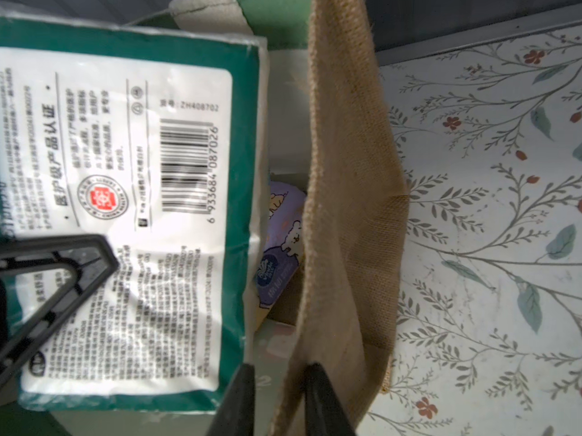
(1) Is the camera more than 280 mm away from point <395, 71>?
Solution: yes
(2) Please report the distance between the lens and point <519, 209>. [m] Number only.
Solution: 0.270
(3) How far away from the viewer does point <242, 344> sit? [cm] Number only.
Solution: 12.7
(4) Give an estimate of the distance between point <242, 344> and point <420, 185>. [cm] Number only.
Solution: 24.7
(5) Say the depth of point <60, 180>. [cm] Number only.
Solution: 10.8
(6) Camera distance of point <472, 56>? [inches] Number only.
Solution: 12.7
